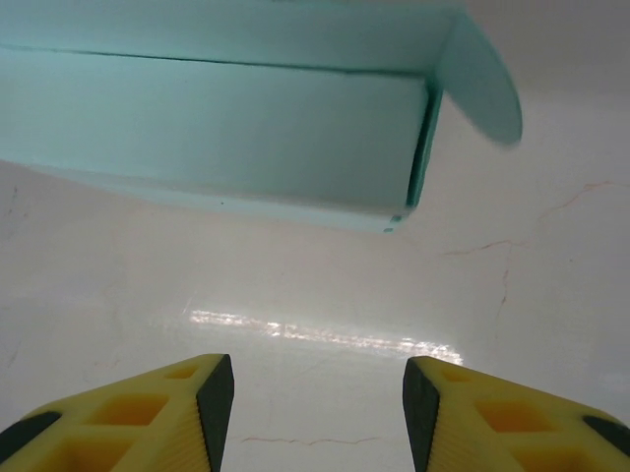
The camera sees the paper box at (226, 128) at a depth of 12.2 cm.
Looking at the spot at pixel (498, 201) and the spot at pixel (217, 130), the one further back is the spot at pixel (498, 201).
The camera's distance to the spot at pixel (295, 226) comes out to 23.5 cm.
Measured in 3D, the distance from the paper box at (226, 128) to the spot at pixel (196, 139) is 1.1 cm.
